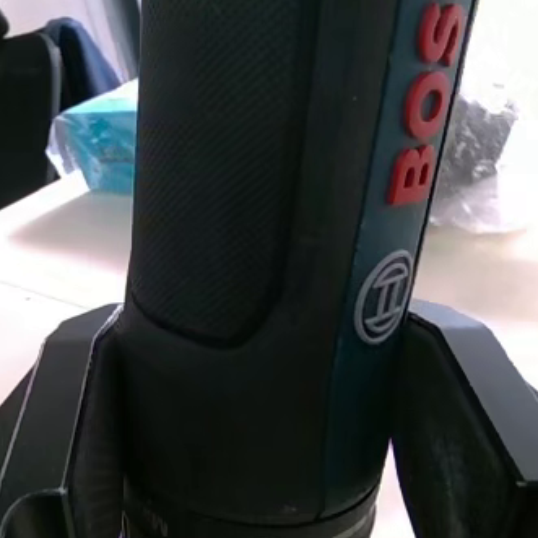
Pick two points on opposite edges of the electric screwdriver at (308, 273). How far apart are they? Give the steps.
Actual size ≈ 3.2 cm
Opposite edges: (130, 260), (411, 281)
Apparent size = √((411 − 130)² + (281 − 260)²) = 282 px
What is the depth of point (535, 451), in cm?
6.0
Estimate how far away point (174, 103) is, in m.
0.066
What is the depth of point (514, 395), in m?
0.066
